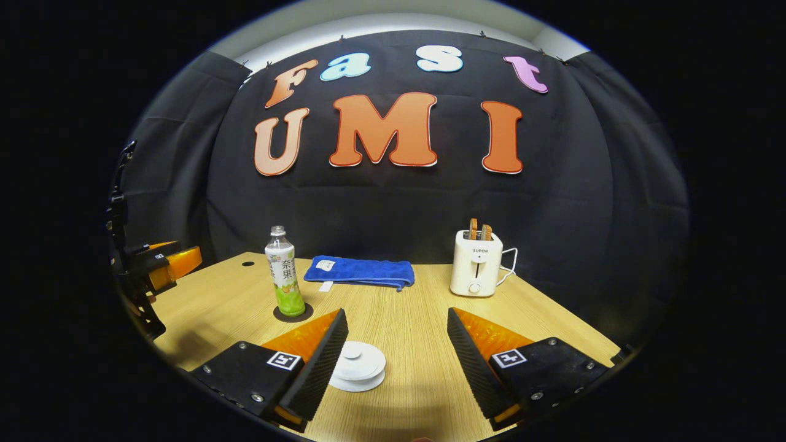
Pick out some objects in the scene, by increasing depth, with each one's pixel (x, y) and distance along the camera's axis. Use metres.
plastic drink bottle: [279, 252]; 0.302 m
white toaster: [476, 263]; 0.439 m
blue towel: [398, 275]; 0.562 m
orange letter: [501, 156]; 0.586 m
orange letter: [408, 117]; 0.589 m
orange letter: [266, 164]; 0.644 m

